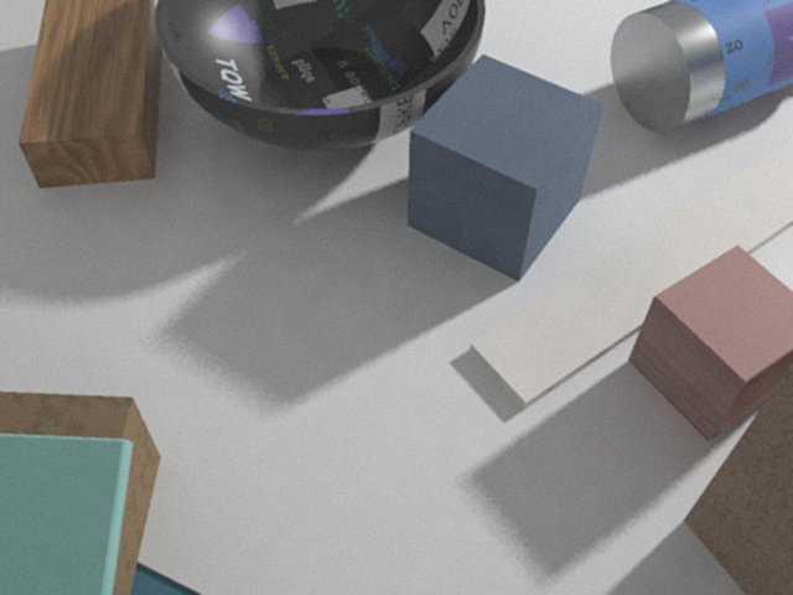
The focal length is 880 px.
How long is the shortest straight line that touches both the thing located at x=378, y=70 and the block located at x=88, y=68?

1.2 cm

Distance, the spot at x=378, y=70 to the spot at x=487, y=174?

10.7 cm

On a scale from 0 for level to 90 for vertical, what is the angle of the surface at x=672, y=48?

90 deg

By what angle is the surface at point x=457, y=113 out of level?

0 deg

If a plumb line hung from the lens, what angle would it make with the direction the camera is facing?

36 deg

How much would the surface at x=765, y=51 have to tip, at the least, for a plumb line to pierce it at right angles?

59 deg

